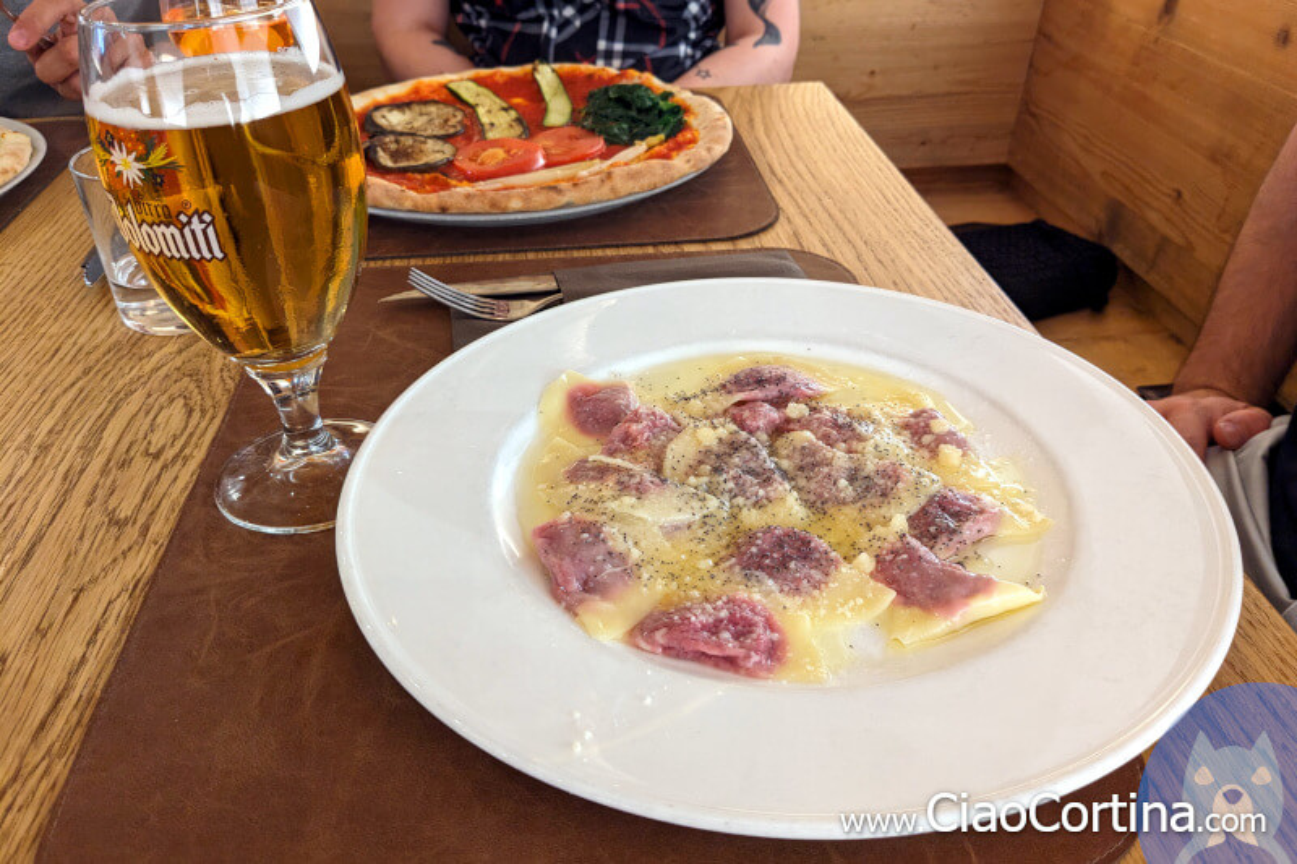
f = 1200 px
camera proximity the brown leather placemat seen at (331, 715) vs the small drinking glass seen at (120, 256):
the brown leather placemat
